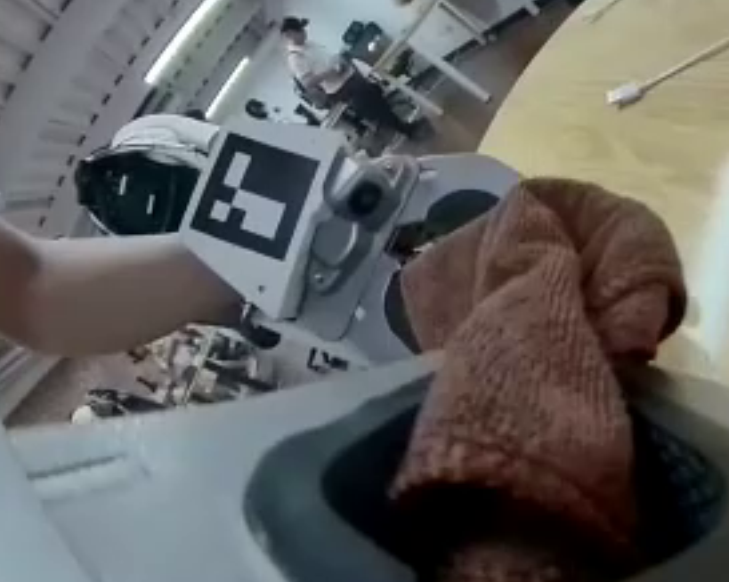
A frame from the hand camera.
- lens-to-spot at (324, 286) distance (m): 0.213
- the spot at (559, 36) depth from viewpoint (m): 0.402
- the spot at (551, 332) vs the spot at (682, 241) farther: spot at (682, 241)
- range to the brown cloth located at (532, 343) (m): 0.082
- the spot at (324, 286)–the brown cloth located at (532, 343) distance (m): 0.142
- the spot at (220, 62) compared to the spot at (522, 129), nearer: spot at (522, 129)
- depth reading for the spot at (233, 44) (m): 4.591
